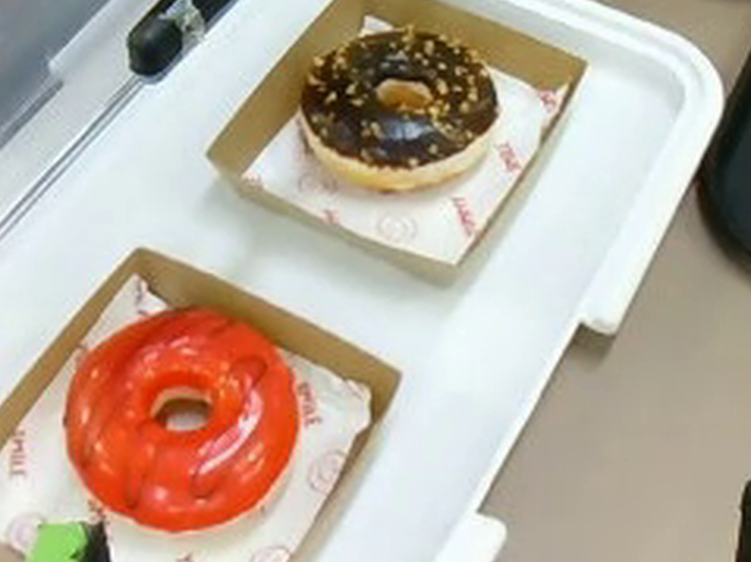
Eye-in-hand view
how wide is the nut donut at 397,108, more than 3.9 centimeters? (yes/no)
Yes.

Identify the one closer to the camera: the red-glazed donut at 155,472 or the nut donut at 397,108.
It looks like the red-glazed donut is nearer.

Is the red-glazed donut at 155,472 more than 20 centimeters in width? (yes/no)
No.

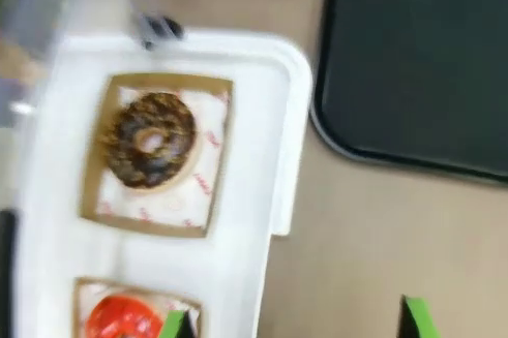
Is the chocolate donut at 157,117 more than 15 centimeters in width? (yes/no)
No.

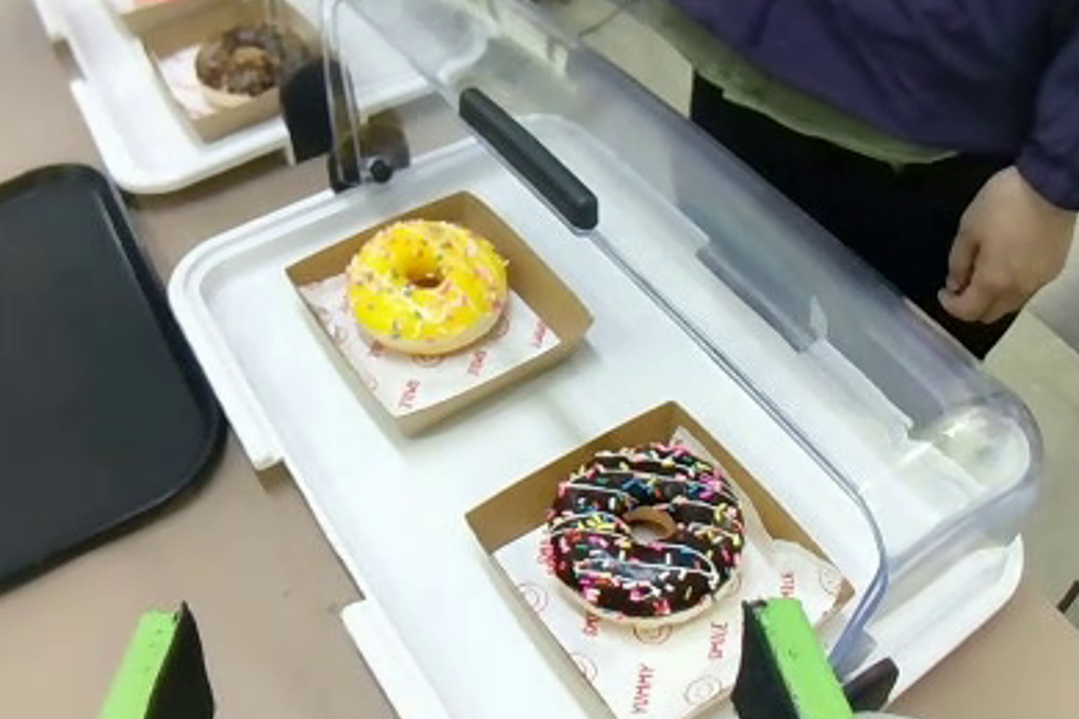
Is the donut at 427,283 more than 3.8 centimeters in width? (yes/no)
Yes.

